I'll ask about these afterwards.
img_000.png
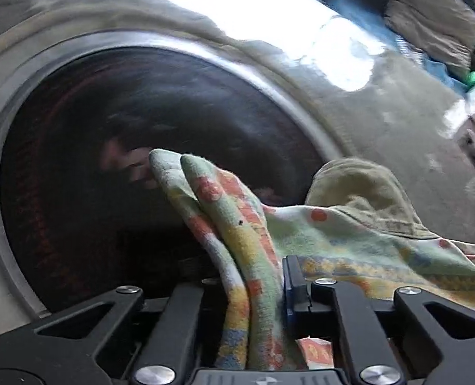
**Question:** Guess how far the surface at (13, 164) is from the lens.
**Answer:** 0.170 m

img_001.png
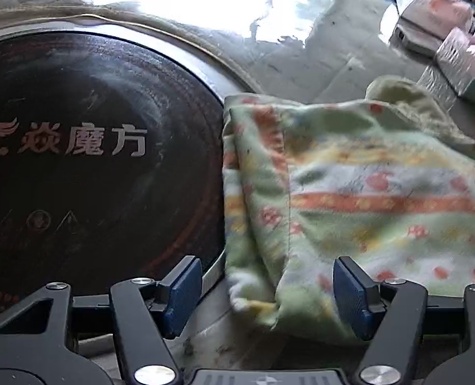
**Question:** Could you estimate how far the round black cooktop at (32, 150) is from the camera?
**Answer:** 0.192 m

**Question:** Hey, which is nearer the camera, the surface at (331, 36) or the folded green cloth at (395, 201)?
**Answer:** The folded green cloth at (395, 201)

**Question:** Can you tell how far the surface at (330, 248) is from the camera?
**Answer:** 0.177 m

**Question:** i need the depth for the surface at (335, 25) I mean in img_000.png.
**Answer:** 0.449 m

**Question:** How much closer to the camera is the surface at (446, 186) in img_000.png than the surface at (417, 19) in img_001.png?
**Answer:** 0.127 m

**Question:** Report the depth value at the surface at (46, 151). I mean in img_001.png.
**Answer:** 0.195 m

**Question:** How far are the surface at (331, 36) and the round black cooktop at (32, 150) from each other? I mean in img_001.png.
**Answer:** 0.313 m

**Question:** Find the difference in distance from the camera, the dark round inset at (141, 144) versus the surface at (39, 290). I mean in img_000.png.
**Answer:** 0.068 m

